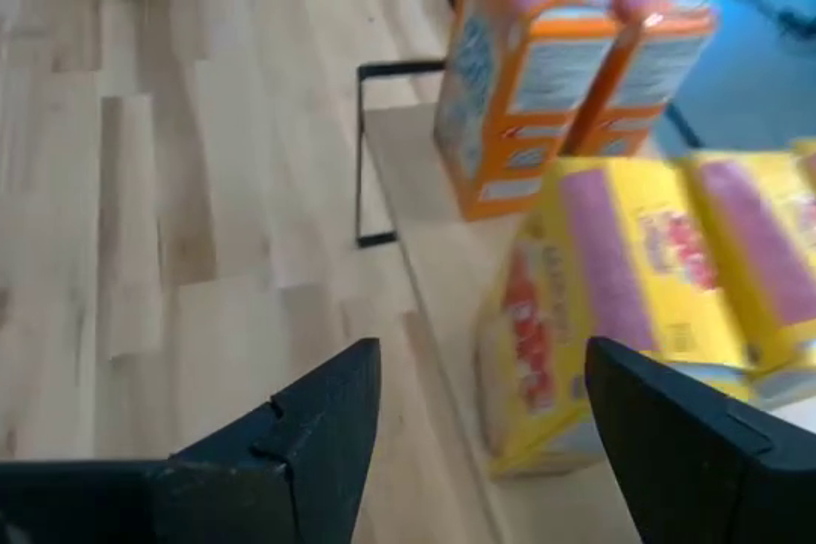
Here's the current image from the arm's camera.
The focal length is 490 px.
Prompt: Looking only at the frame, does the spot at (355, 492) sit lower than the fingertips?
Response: yes

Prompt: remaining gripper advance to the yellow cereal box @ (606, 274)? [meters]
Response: 0.022 meters

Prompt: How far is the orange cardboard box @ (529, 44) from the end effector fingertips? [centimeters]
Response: 13.1 centimeters

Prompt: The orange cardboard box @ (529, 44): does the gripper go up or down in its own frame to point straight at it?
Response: up

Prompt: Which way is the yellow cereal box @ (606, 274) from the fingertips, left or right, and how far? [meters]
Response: right by 0.032 meters

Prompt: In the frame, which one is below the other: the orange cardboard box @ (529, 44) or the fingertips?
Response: the fingertips

